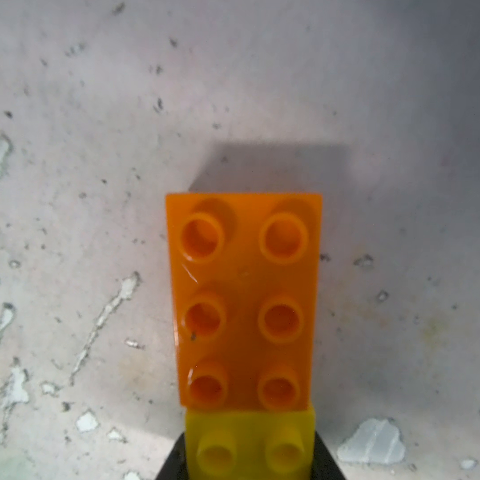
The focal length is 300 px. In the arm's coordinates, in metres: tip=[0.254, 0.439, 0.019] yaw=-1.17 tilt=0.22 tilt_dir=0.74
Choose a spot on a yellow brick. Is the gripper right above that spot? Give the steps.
Yellow brick: pixel (248, 457)
Spot straight below the gripper: (243, 442)
Offset right in the image ≈ 0.002 m
Offset up in the image ≈ 0.012 m (as if seen from straight overhead; perspective puts the point's pixel below the landing spot)
Image right, in the arm's axes = (cos(yaw), sin(yaw)) = (cos(-1.17), sin(-1.17)) = (0.390, -0.921)
Image up, in the arm's axes = (-sin(yaw), cos(yaw)) = (0.921, 0.390)
Move = offset right · image right + offset up · image up = 0.002 · (0.390, -0.921) + 0.012 · (0.921, 0.390) = (0.012, 0.003) m
New position = tip + move = (0.254, 0.439) + (0.012, 0.003) = (0.266, 0.442) m
Distance to move = √(0.012² + 0.003²) = 0.012 m
Lined up (within 0.02 m)? 0.012 < 0.02, so yes
